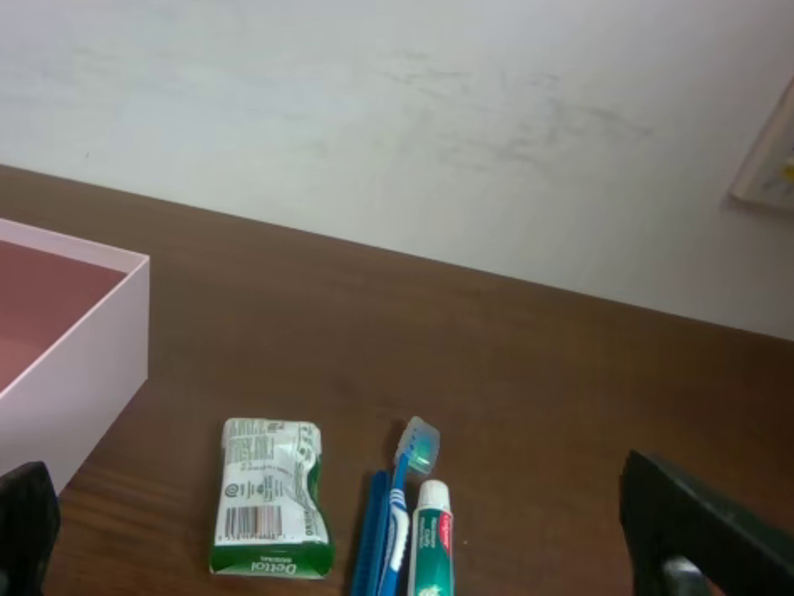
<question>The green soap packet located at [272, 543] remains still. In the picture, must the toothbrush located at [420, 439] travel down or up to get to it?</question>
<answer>down</answer>
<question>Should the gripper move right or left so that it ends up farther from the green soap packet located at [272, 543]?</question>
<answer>right</answer>
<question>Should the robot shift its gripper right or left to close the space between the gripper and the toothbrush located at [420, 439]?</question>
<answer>right</answer>
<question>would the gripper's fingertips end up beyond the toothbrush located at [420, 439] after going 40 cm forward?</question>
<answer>yes</answer>
